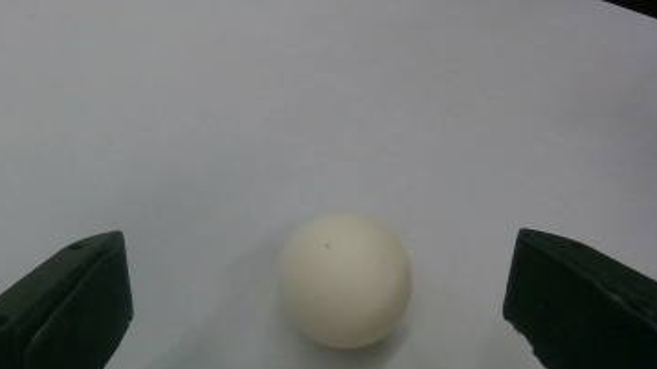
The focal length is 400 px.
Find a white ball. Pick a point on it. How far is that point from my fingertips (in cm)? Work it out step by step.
Where the fingertips would meet: at (311, 247), depth ≈ 11.4 cm
White ball: at (345, 274), depth ≈ 10.3 cm
Forward = object depth − fingertip depth = 10.3 − 11.4 = -1.1 cm
Right of the fingertips ≈ 0.8 cm
Down from the fingertips ≈ 0.6 cm
Distance = √(forward² + right² + down²) = √((-1.1)² + 0.8² + 0.6²) = 1.5 cm
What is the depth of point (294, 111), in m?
0.205
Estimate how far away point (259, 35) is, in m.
0.251
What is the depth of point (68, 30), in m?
0.233
